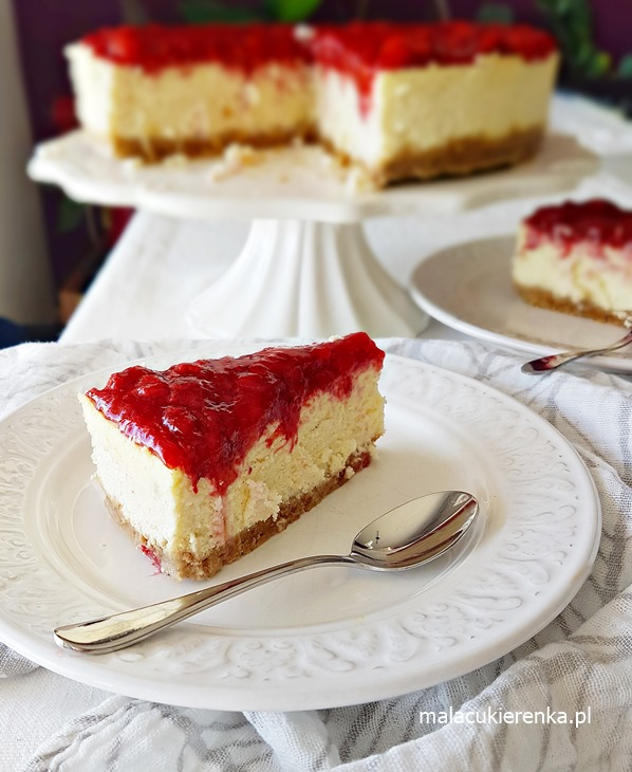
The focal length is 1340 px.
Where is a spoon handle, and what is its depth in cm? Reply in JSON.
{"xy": [173, 608], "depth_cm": 40.5}
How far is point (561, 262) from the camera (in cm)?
62.0
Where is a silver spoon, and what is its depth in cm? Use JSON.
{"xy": [367, 551], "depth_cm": 43.3}
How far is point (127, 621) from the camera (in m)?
0.401
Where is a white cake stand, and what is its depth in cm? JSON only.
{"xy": [295, 228], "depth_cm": 63.3}
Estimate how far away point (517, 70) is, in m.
0.647
